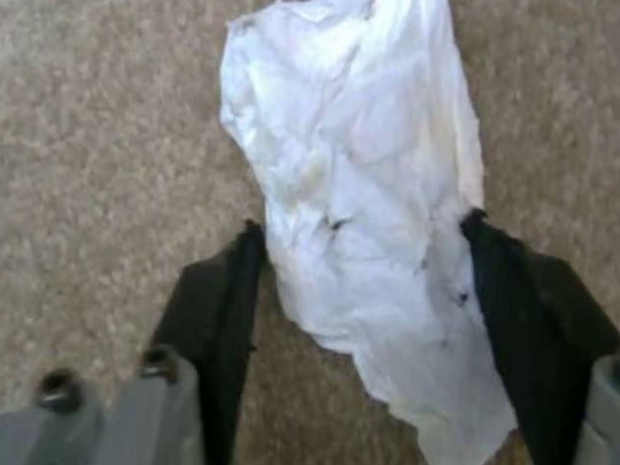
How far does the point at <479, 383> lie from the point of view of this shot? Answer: Somewhere near 107mm.
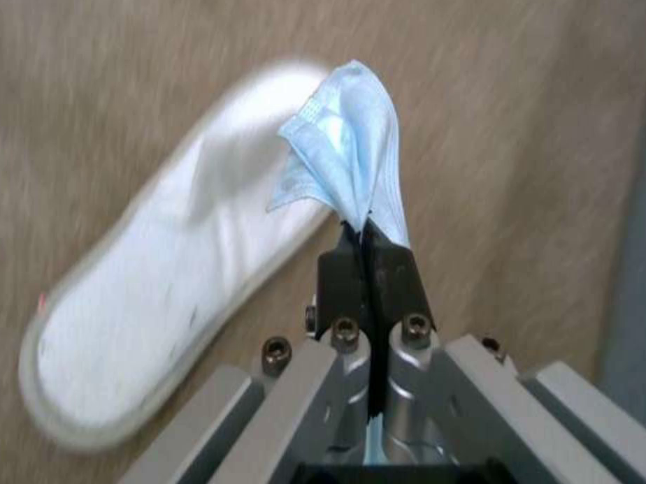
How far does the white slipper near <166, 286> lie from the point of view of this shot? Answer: Somewhere near 224mm.
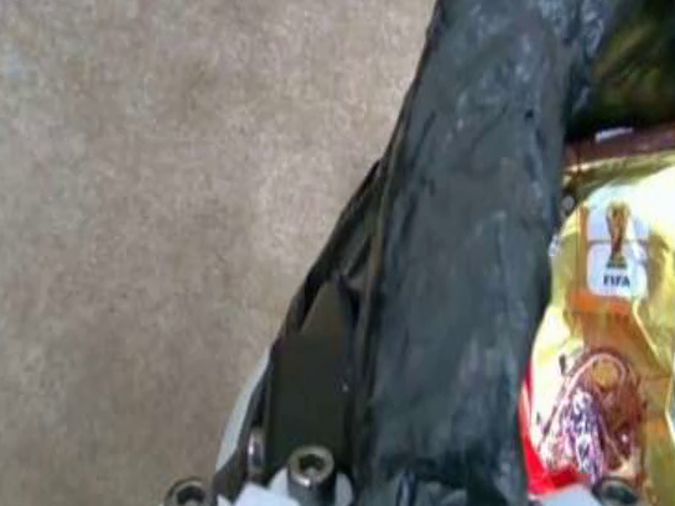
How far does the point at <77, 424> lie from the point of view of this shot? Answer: Somewhere near 451mm.
